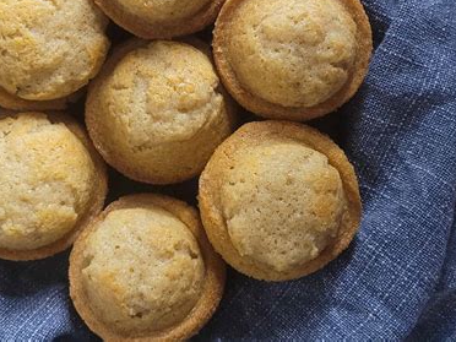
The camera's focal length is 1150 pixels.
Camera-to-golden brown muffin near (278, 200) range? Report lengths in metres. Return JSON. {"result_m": 0.490}
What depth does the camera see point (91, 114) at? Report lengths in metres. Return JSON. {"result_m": 0.515}
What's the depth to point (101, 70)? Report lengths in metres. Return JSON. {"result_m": 0.516}
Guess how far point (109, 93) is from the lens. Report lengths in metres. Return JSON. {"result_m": 0.507}
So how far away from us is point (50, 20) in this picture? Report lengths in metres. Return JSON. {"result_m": 0.492}
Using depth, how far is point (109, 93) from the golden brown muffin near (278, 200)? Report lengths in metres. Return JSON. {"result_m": 0.089}
